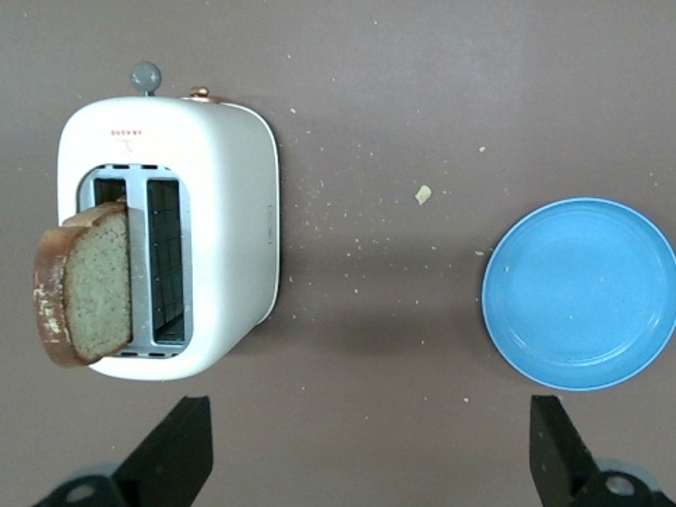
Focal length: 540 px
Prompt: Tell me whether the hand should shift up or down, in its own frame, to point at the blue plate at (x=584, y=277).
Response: Down

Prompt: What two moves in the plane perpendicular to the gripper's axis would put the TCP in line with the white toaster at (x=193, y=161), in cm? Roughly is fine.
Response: Left 15 cm; up 7 cm

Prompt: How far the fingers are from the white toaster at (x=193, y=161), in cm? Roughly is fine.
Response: Approx. 29 cm

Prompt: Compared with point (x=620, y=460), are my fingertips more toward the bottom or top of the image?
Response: Top

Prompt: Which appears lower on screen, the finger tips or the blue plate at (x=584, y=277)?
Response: The finger tips

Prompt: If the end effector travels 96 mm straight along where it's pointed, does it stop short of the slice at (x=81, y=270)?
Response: Yep

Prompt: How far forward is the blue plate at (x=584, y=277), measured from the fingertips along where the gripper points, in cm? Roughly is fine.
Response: Approx. 39 cm

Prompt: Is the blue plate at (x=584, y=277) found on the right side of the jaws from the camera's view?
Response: Yep

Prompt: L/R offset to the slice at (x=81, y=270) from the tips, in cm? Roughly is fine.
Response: Left 21 cm

